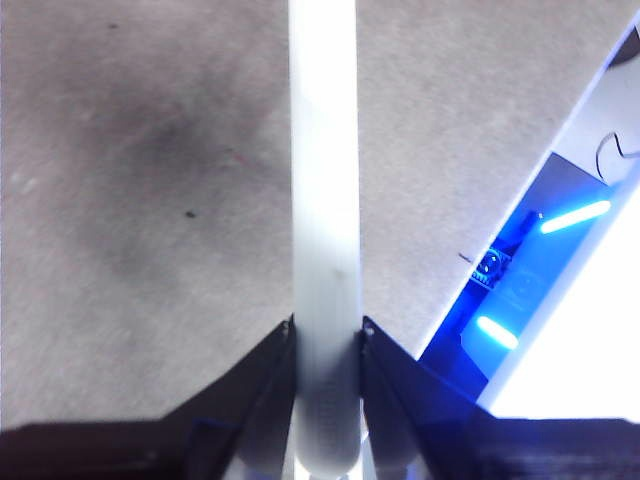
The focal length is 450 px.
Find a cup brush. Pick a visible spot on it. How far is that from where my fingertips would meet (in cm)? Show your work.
Where the fingertips would meet: pixel (331, 349), depth ≈ 12.3 cm
Cup brush: pixel (322, 180), depth ≈ 11.3 cm
Forward = object depth - fingertip depth = 11.3 - 12.3 = -1.0 cm
Right of the fingertips ≈ -0.2 cm
Down from the fingertips ≈ -4.5 cm
Total distance = √(forward² + right² + down²) = √((-1.0)² + (-0.2)² + (-4.5)²) = 4.6 cm
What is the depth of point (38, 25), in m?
0.27
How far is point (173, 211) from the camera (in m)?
0.26
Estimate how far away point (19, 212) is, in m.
0.27
